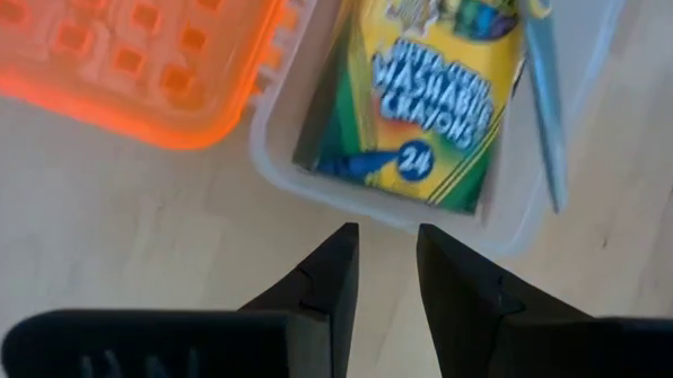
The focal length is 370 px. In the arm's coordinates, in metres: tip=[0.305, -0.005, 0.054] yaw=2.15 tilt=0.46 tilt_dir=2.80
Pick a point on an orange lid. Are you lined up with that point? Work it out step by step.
Orange lid: at (132, 50)
Where the gripper would land: (327, 210)
Gap right in the image ≈ -0.074 m
Gap up in the image ≈ 0.064 m
Image right, in the arm's axes = (cos(yaw), sin(yaw)) = (cos(2.15), sin(2.15)) = (-0.547, 0.837)
Image up, in the arm's axes = (-sin(yaw), cos(yaw)) = (-0.837, -0.547)
Move = gap right * image right + gap up * image up = -0.074 * (-0.547, 0.837) + 0.064 * (-0.837, -0.547) = (-0.013, -0.097) m
Goal = tip + move = (0.305, -0.005) + (-0.013, -0.097) = (0.292, -0.102) m
Distance to move = sqrt((-0.013)^2 + (-0.097)^2) = 0.098 m
Lined up (within 0.02 m)? 0.098 >= 0.02, so no
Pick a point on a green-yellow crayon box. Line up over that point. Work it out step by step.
Green-yellow crayon box: at (421, 72)
Where the gripper would land: (327, 210)
Gap right in the image ≈ 0.022 m
Gap up in the image ≈ 0.055 m
Image right, in the arm's axes = (cos(yaw), sin(yaw)) = (cos(2.15), sin(2.15)) = (-0.547, 0.837)
Image up, in the arm's axes = (-sin(yaw), cos(yaw)) = (-0.837, -0.547)
Move = gap right * image right + gap up * image up = 0.022 * (-0.547, 0.837) + 0.055 * (-0.837, -0.547) = (-0.058, -0.012) m
Goal = tip + move = (0.305, -0.005) + (-0.058, -0.012) = (0.247, -0.017) m
Distance to move = sqrt((-0.058)^2 + (-0.012)^2) = 0.059 m
Lined up before moving (within 0.02 m)? 0.059 >= 0.02, so no
